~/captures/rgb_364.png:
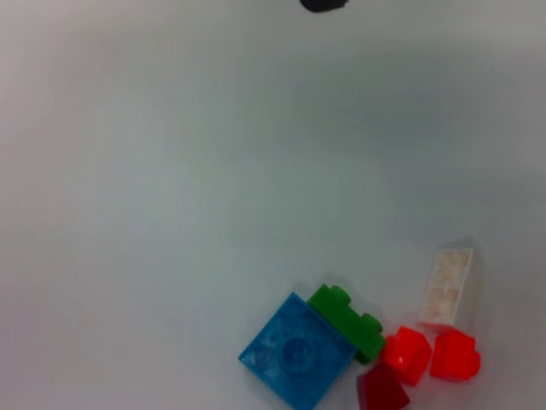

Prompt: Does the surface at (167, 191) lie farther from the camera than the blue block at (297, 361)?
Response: Yes.

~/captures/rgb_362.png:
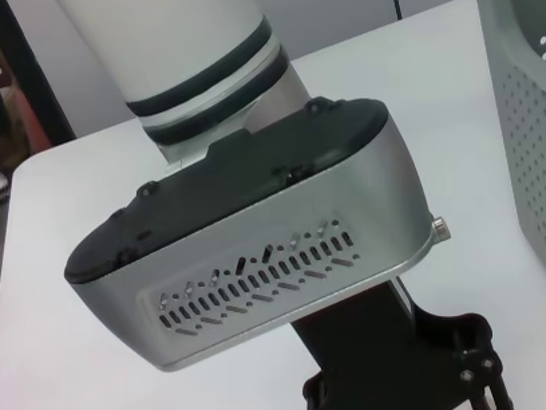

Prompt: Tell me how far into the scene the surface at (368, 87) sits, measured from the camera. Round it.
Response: About 70 cm.

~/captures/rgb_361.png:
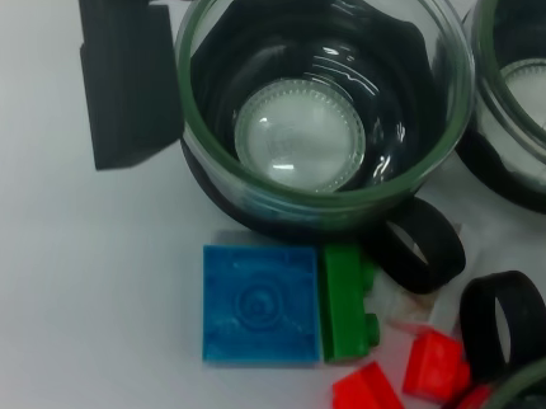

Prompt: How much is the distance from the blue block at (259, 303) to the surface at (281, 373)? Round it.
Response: About 2 cm.

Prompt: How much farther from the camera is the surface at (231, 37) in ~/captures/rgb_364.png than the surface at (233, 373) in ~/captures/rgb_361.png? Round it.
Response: 3 cm.

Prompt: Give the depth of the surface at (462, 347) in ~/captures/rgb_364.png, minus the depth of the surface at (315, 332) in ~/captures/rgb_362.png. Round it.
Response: -9 cm.

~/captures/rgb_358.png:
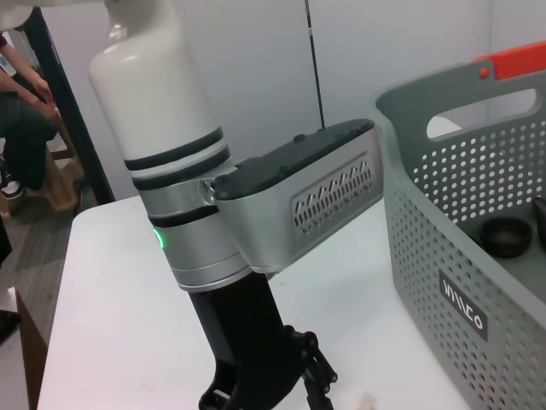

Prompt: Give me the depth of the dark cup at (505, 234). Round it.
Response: About 53 cm.

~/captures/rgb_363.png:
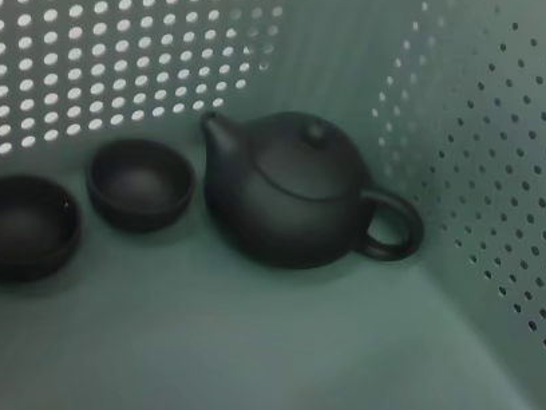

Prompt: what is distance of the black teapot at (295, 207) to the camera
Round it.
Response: About 36 cm.

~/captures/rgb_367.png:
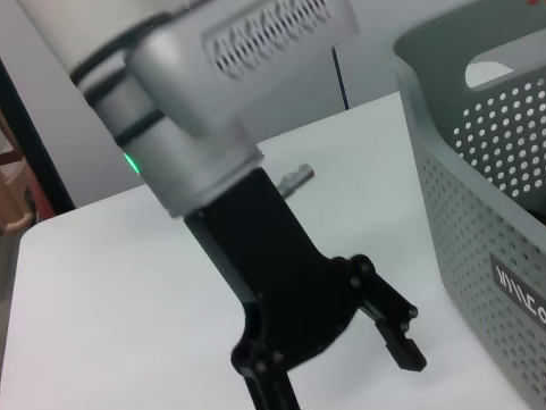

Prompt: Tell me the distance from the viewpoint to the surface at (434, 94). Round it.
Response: About 47 cm.

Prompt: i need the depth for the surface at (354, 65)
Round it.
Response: About 91 cm.

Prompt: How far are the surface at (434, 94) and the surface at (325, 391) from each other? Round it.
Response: About 22 cm.

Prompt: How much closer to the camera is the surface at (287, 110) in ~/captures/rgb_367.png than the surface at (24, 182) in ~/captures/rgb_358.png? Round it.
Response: 130 cm.

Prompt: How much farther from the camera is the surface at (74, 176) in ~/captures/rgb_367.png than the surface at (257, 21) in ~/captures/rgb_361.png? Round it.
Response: 68 cm.

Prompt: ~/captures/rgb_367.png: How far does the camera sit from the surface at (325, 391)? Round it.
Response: About 46 cm.

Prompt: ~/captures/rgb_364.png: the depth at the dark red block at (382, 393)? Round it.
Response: About 19 cm.

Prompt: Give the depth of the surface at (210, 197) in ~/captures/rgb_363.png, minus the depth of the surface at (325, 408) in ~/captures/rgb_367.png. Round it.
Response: -7 cm.

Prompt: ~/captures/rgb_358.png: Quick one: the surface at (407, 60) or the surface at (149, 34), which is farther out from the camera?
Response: The surface at (407, 60).

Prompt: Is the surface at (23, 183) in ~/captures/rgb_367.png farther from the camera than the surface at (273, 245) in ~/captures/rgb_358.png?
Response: Yes.

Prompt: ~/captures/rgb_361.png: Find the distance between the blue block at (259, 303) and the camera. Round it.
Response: About 21 cm.

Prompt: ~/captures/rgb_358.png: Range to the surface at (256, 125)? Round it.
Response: About 90 cm.

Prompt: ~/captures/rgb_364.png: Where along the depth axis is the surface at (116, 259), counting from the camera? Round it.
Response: About 21 cm.

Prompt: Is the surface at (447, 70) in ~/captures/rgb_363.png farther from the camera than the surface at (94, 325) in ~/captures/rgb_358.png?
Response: No.

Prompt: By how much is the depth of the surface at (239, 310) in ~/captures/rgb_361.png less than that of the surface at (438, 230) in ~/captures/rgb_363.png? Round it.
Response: 18 cm.

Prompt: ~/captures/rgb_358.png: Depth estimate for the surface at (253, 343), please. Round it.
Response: About 32 cm.

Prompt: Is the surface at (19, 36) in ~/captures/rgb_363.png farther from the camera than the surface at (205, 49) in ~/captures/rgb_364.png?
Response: Yes.

